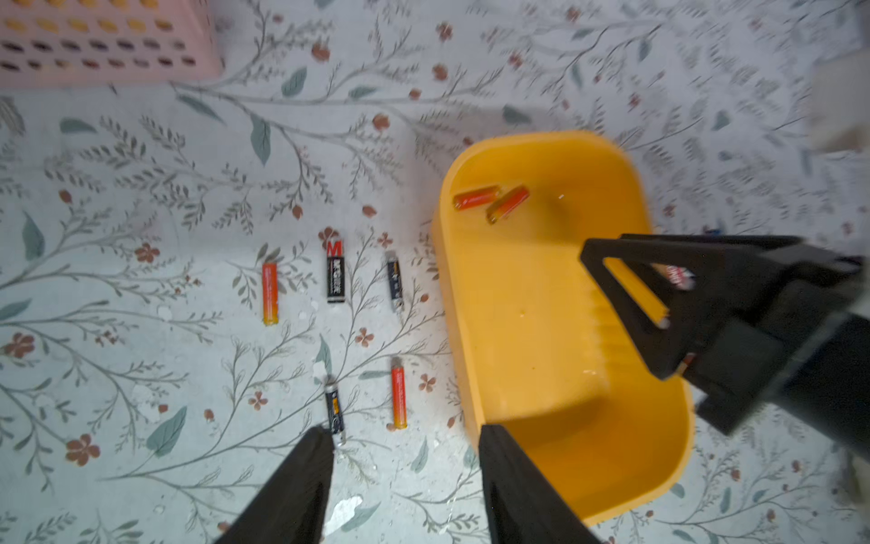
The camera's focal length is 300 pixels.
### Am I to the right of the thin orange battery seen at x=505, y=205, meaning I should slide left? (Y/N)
N.

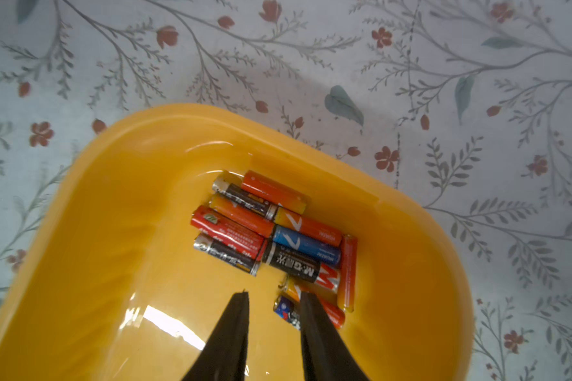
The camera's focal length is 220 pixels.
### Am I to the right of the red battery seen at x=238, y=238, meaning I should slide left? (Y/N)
Y.

